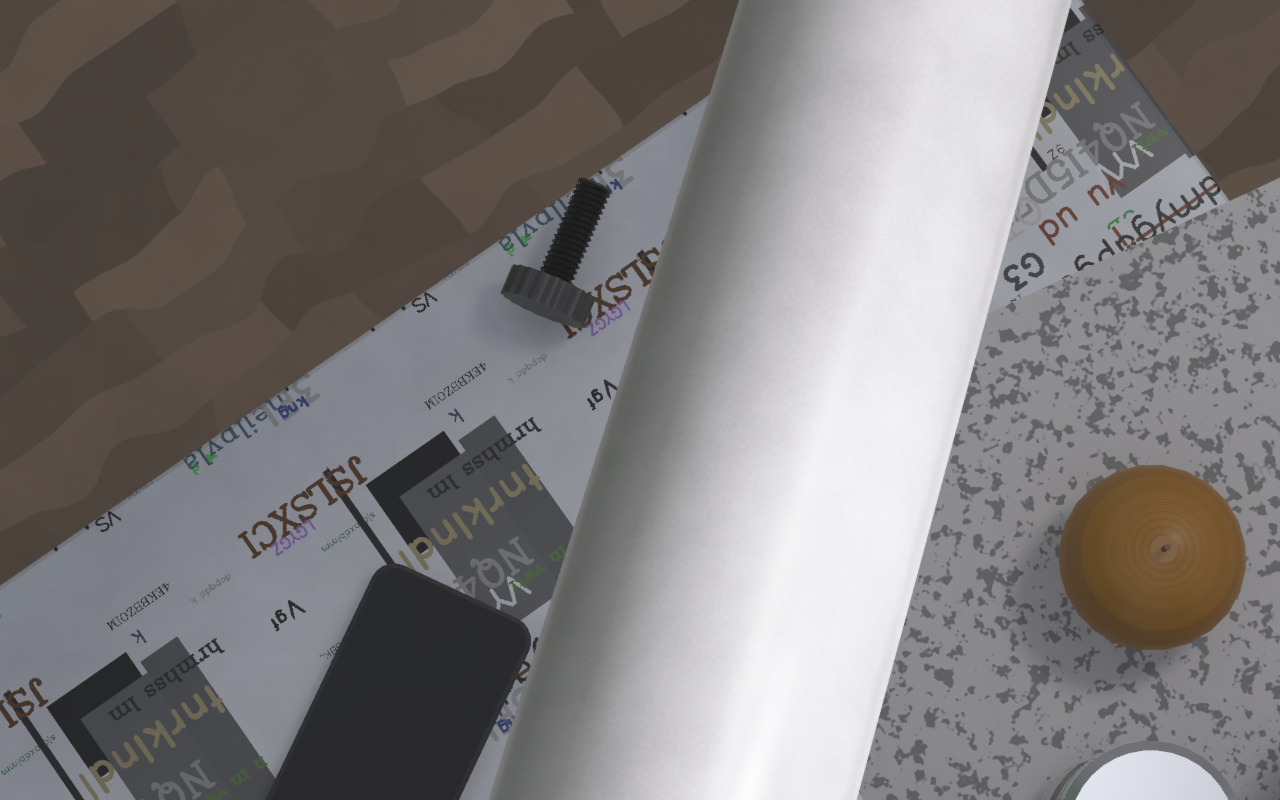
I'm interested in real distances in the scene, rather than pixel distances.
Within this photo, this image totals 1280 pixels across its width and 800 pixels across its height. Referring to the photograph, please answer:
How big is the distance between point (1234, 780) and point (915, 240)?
74.0 cm

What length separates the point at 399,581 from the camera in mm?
1614

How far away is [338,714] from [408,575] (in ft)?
0.215

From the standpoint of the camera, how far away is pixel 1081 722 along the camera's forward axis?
5.298 feet

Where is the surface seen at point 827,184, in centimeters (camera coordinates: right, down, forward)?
(4.5, -5.2, 92.3)

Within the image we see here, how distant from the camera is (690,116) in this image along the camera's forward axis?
64.99 inches

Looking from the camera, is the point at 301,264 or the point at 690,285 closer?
the point at 690,285

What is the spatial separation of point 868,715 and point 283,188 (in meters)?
1.474

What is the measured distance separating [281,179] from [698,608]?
148.7cm

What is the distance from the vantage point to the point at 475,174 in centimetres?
233.2

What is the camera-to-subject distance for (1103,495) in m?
1.572

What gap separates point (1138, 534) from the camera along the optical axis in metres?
1.556

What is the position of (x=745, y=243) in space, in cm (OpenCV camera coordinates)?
(2.5, -3.8, 92.0)

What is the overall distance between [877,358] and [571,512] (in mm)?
726

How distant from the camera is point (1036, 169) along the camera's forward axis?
1648 mm

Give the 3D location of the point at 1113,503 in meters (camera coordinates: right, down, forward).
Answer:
(0.194, 0.042, 1.566)

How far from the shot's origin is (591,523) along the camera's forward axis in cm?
90.5

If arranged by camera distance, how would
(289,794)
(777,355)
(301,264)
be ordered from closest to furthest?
(777,355) → (289,794) → (301,264)

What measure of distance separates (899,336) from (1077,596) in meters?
0.680

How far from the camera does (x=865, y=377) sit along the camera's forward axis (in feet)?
2.971

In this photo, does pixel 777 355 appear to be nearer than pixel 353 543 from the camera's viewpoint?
Yes

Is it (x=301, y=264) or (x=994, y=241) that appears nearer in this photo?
(x=994, y=241)

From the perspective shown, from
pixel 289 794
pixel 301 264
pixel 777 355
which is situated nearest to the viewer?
pixel 777 355
